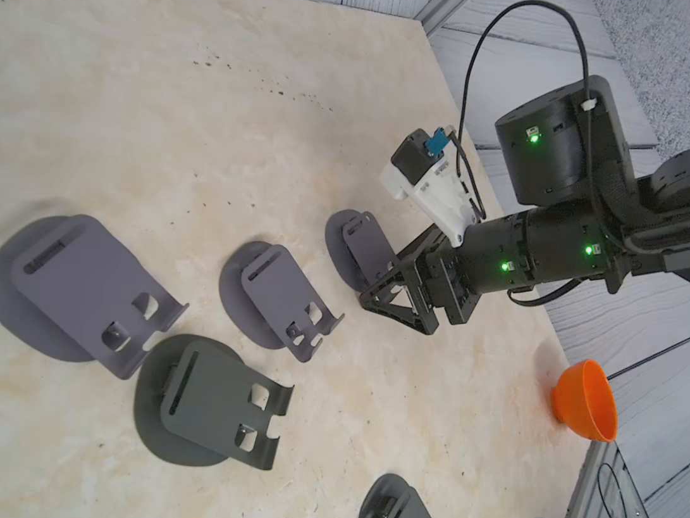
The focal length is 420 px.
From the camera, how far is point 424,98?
0.661m

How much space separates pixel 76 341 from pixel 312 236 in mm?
219

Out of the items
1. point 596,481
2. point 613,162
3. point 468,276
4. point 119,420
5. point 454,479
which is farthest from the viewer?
point 596,481

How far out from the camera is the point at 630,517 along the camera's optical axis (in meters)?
0.686

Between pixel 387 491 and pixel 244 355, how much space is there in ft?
0.574

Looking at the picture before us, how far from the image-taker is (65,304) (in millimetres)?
220

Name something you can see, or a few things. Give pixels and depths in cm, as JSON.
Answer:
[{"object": "grey-purple phone stand", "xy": [355, 248], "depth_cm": 41.3}]

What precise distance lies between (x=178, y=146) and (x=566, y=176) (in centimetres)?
27.6

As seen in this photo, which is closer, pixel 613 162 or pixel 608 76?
pixel 613 162

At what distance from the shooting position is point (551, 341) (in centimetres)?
70.6

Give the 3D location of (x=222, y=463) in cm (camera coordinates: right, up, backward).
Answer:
(-8.3, -12.9, -27.0)

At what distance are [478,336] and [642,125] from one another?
0.367m

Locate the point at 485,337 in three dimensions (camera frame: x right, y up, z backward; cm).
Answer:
(18.2, -9.9, -56.2)

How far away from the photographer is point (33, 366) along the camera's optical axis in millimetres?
217

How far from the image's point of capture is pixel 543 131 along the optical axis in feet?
0.909

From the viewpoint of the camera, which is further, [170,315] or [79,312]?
[170,315]

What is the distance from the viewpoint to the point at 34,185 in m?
0.250

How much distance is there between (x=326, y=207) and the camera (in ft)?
1.412
